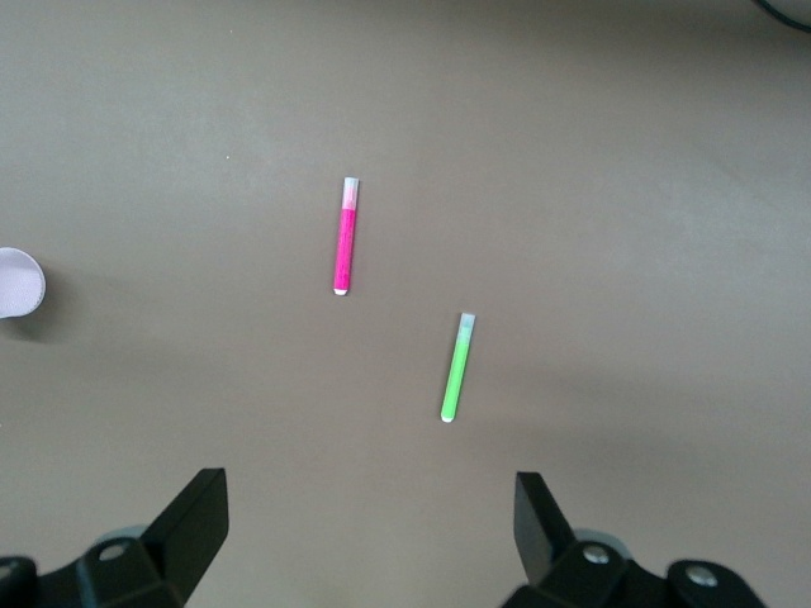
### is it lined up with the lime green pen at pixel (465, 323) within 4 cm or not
Nope

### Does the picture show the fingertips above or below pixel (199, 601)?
Above

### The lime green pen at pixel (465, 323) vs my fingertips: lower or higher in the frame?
Higher

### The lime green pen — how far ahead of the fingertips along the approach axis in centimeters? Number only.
41

